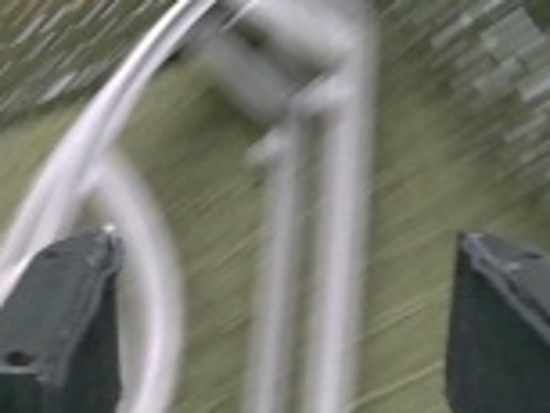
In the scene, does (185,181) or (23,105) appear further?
(23,105)

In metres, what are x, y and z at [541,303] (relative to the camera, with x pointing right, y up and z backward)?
(0.028, -0.011, -0.086)

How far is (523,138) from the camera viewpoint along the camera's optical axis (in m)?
0.272

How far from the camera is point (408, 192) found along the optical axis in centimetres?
30.6

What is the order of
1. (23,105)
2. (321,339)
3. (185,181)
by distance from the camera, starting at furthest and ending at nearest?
(23,105)
(185,181)
(321,339)

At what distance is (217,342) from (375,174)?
0.092m

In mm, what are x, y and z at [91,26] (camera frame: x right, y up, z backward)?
(-78, 76, -328)

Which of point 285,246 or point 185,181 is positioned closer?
point 285,246

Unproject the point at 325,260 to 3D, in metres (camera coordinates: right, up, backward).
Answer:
(0.018, -0.020, -0.290)

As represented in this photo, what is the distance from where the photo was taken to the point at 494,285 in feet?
0.305

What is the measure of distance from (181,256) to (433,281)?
93 mm

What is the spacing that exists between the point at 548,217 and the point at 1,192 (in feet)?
0.699

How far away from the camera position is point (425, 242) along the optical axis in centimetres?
29.3

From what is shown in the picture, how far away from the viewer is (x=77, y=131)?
0.247 meters

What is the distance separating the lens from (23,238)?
232 mm

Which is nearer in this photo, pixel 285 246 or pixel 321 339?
pixel 321 339

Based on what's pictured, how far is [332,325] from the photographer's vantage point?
0.903 feet

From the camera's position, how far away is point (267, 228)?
30.1cm

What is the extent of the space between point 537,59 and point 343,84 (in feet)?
0.297

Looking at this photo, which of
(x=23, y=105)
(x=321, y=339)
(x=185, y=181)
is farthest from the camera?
(x=23, y=105)

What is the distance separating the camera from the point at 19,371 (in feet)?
0.228

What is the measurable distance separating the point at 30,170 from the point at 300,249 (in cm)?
12.2

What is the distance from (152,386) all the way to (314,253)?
0.084 meters
